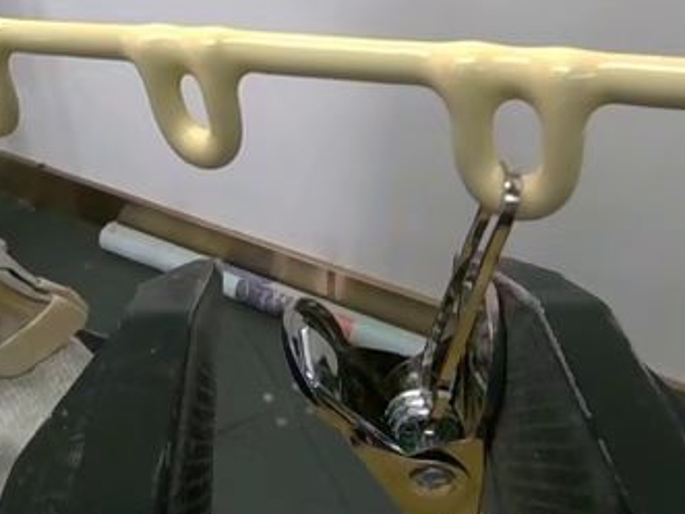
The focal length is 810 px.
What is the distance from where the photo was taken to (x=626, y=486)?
0.218 feet

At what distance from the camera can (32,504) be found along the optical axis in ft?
0.206

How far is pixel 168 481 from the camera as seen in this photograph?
0.064m

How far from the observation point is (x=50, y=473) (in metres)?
0.065

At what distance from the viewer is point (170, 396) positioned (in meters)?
0.071

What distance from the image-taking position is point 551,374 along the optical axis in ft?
0.259

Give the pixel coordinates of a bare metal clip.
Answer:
(433, 457)

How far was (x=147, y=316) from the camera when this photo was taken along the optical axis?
83mm
